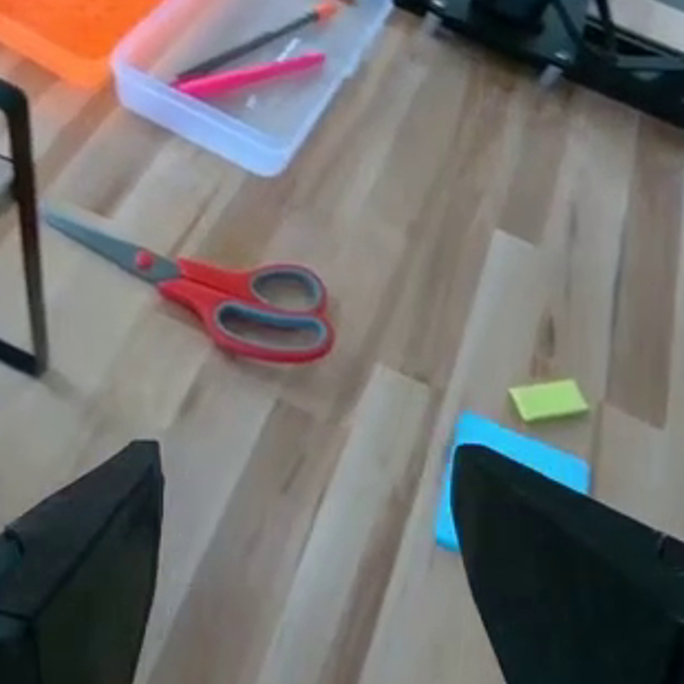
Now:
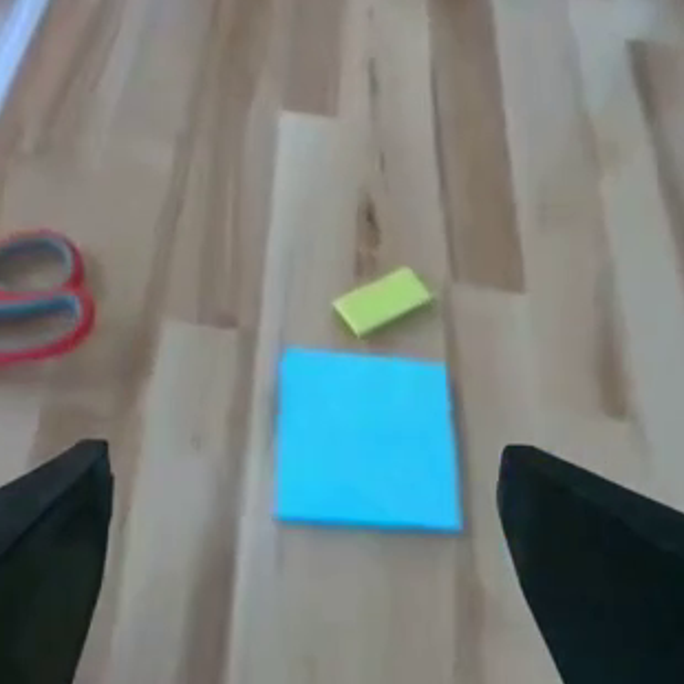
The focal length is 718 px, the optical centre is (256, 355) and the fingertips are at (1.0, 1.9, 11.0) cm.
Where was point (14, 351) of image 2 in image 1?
[266, 351]
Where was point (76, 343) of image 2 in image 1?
[313, 358]
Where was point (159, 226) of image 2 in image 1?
[386, 290]
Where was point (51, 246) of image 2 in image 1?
[306, 280]
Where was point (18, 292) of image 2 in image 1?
[276, 307]
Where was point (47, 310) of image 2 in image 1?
[297, 327]
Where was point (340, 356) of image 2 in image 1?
[506, 431]
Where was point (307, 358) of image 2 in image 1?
[480, 425]
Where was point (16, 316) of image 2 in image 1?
[273, 325]
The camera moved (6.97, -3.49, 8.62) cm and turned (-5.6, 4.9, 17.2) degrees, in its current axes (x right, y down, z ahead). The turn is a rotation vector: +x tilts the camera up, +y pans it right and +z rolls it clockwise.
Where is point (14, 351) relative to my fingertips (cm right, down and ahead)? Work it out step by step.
Same point in image 1: (266, 351)
Lens distortion: small
Corrected for the turn = (266, 351) rotated by (5.6, -4.9, -17.2) degrees = (193, 288)
Shift in x = 193 - 14 = 179 px
Pixels from centre = 193 - 256 = -63 px
Depth = (focal length · move right - pixels from centre · move ahead) / shift = (718 · 6.97 - (-63) · 8.62) / 179 = (5004.46 - (-543.06)) / 179 = 5547.52 / 179 = 31.0 cm
Right of the camera = (x - centre x) · depth / focal length = (14 - 256) · 31.0 / 718 = -10.4 cm
Down from the camera = (y - centre y) · depth / focal length = (351 - 355) · 31.0 / 718 = -0.2 cm
Offset = (right, down, depth) - fingertips = (-10.4, -0.2, 31.0) - (1.0, 1.9, 11.0) = (-11.4, -2.1, 20.0) cm
Between the fingers? no
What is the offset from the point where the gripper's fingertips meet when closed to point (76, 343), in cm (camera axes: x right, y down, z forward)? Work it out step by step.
Same point in image 1: (313, 358)
Lens distortion: small
Corrected for the turn = (313, 358) rotated by (5.6, -4.9, -17.2) degrees = (240, 281)
Shift in x = 240 - 76 = 164 px
Pixels from centre = 240 - 256 = -16 px
Depth = (focal length · move right - pixels from centre · move ahead) / shift = (718 · 6.97 - (-16) · 8.62) / 164 = (5004.46 - (-137.92)) / 164 = 5142.38 / 164 = 31.4 cm
Right of the camera = (x - centre x) · depth / focal length = (76 - 256) · 31.4 / 718 = -7.9 cm
Down from the camera = (y - centre y) · depth / focal length = (343 - 355) · 31.4 / 718 = -0.5 cm
Offset = (right, down, depth) - fingertips = (-7.9, -0.5, 31.4) - (1.0, 1.9, 11.0) = (-8.9, -2.4, 20.4) cm
Between the fingers? no
